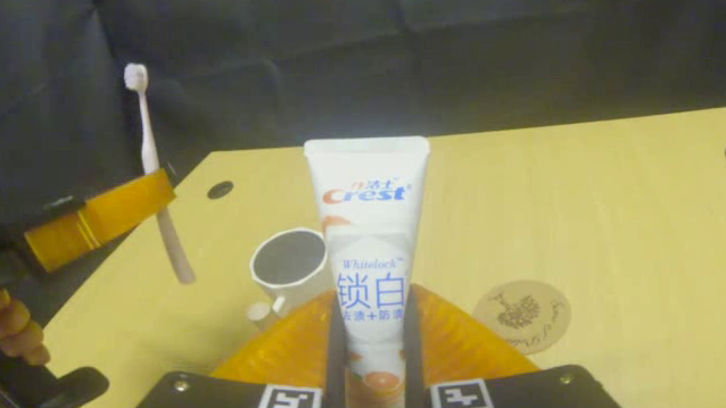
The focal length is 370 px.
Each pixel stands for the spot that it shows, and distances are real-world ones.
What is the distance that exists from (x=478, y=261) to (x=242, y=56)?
673 millimetres

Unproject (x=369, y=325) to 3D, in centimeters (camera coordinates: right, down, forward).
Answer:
(0.2, 5.3, 13.2)

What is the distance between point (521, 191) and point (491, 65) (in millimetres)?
265

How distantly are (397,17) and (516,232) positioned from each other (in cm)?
44.5

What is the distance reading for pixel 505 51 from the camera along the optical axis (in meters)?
0.51

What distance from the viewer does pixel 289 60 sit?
2.243ft

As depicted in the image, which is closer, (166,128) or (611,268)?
(611,268)

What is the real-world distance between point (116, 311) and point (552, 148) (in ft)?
2.31

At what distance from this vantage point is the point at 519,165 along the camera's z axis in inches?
18.98

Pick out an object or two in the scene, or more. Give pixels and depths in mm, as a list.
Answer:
- coaster (521, 311): 307 mm
- cup (287, 261): 339 mm

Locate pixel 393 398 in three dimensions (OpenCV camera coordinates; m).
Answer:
(0.012, 0.097, 0.137)

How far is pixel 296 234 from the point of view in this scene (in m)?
0.33

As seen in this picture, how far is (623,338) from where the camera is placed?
0.793 feet

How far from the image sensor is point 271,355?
0.336ft

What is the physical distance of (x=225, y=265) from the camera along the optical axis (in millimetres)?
478

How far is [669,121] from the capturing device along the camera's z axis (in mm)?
418

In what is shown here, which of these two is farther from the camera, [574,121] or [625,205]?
[574,121]

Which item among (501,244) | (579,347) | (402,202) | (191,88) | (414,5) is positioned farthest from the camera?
(191,88)
